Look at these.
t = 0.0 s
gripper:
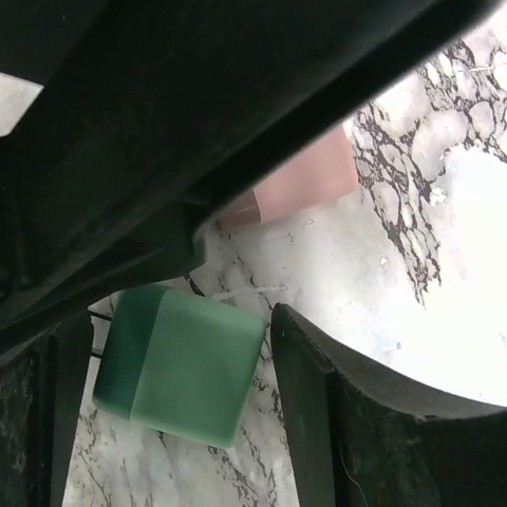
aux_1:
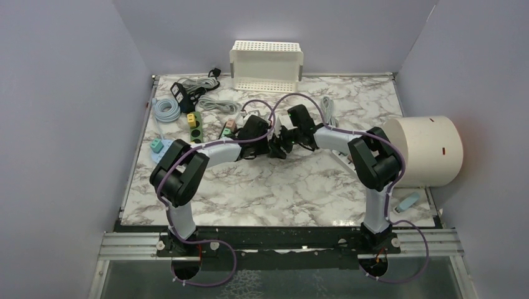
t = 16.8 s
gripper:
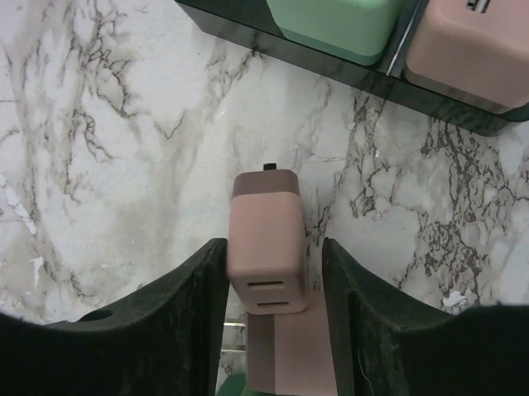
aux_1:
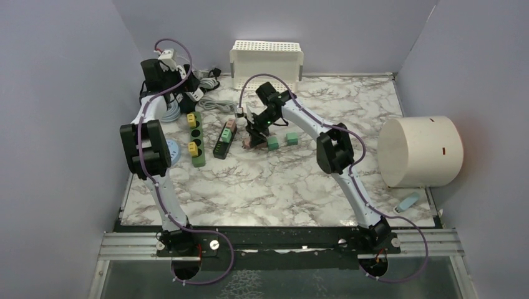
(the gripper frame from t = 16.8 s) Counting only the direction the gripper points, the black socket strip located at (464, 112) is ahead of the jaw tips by 32 mm.
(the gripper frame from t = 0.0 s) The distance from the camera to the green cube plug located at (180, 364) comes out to 132 mm.
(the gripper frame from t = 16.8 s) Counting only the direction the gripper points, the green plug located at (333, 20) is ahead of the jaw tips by 29 mm.
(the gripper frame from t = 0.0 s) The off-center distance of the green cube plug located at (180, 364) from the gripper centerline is 1 mm to the right.
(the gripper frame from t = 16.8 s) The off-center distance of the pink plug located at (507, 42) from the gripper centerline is 58 mm to the right.
